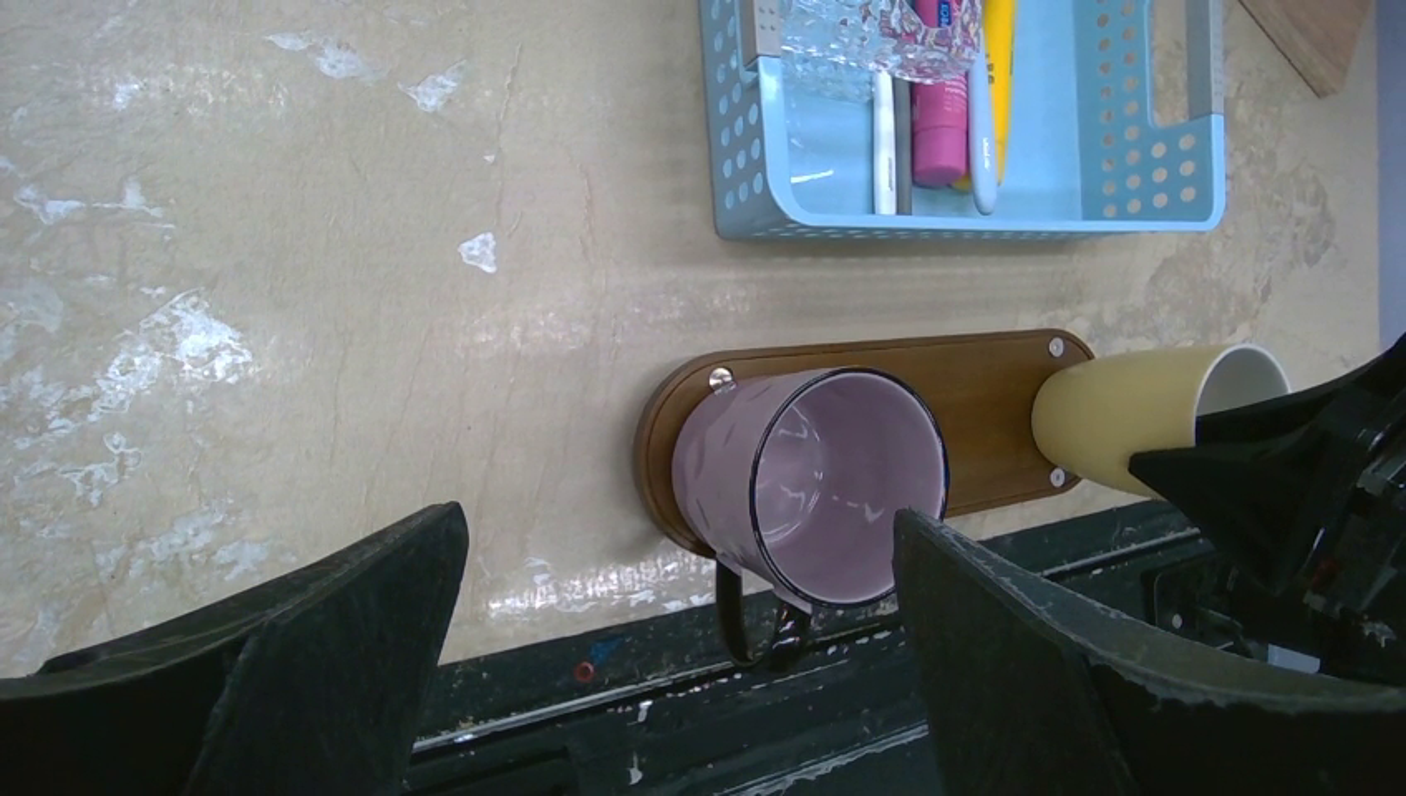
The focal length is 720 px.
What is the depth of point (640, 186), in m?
0.344
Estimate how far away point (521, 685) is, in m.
0.331
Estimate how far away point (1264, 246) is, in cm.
55.8
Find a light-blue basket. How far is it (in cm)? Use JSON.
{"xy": [1110, 173], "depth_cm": 44.7}
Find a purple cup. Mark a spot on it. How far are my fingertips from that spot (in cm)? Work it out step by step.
Where the fingertips would meet: pixel (676, 519), depth ~ 14.8 cm
Purple cup: pixel (808, 451), depth ~ 34.6 cm
Forward = object depth - fingertip depth = 34.6 - 14.8 = 19.8 cm
Right of the fingertips ~ 5.4 cm
Down from the fingertips ~ 0.0 cm
Straight-line distance = sqrt(forward**2 + right**2 + down**2) = sqrt(19.8**2 + 5.4**2 + 0.0**2) = 20.5 cm
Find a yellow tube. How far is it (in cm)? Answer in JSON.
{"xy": [1003, 62], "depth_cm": 39.1}
